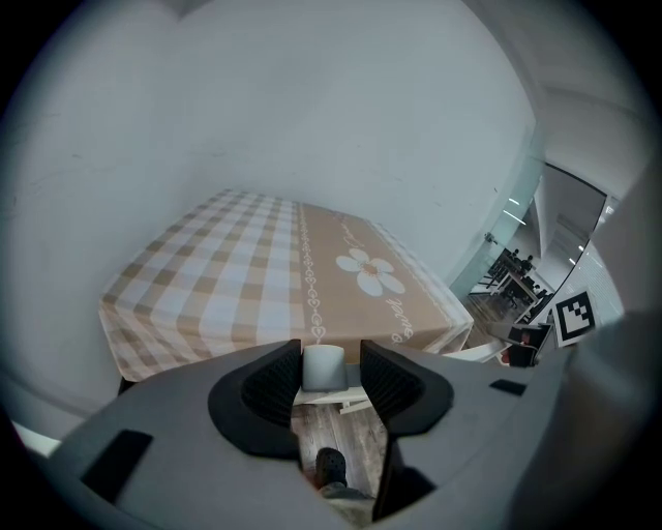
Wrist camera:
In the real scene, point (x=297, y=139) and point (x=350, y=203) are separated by 39.1 centimeters, point to point.
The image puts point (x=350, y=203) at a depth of 77.1 centimeters.
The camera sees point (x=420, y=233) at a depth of 100.1 centimeters.
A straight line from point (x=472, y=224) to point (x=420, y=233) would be 61.4 centimeters long.
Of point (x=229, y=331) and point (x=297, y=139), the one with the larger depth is point (x=297, y=139).
